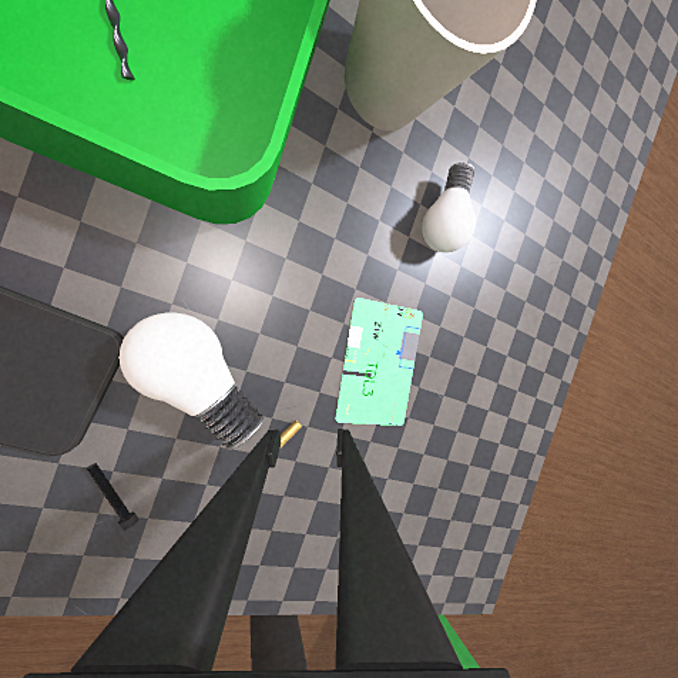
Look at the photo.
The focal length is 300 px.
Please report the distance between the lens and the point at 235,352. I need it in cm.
18.4cm.
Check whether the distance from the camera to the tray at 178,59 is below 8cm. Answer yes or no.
No.
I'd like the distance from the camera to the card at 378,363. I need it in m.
0.212m.
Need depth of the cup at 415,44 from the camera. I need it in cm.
13.6cm.
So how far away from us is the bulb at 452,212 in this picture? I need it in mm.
187mm.
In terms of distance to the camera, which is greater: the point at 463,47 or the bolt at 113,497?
The bolt at 113,497.
